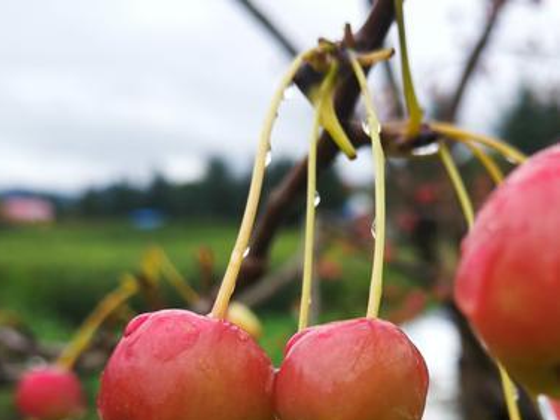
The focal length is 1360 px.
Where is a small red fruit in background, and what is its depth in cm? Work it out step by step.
Position in the image: (49, 395)
Edges: (15, 392), (84, 398)
Span in pixels = √((84 - 15)² + (398 - 392)²) = 69 px
Actual span ≈ 1.9 cm
Distance = focal length · actual span / span in pixels = 1360 · 1.9 / 69 = 37.4 cm
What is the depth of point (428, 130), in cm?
23.5
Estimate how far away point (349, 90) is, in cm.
23.2
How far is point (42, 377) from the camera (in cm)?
37.8
